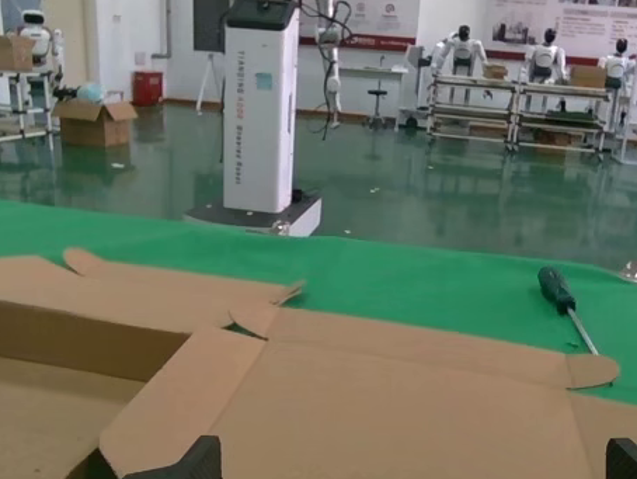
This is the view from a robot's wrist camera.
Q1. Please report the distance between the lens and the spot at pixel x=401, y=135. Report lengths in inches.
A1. About 251.2 in

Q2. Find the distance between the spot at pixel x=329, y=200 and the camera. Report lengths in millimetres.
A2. About 3942 mm

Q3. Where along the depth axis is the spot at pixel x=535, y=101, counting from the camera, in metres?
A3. About 6.008 m

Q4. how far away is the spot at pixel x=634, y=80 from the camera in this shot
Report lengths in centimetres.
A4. About 575.3 cm

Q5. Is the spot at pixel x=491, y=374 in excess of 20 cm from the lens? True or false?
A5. True

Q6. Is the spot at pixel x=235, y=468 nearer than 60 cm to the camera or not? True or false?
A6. True

